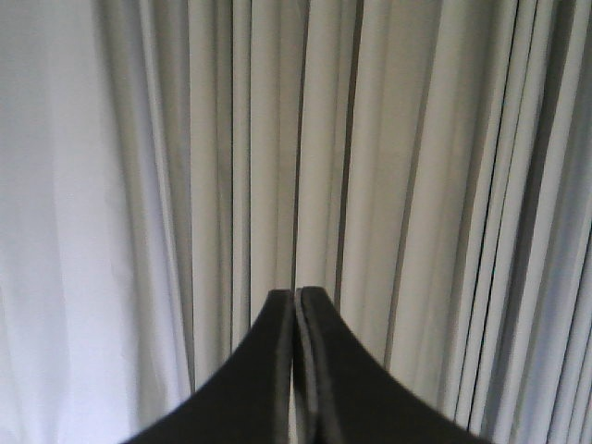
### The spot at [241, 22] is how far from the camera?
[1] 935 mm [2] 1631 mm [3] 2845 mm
1

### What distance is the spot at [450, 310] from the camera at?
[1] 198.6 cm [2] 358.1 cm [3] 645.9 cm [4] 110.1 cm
4

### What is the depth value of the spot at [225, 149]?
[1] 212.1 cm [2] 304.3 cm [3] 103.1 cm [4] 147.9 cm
3

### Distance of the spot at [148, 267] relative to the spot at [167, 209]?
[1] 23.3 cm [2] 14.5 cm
2

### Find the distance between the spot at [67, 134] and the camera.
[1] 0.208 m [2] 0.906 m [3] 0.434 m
2

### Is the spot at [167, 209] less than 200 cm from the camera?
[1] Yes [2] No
1

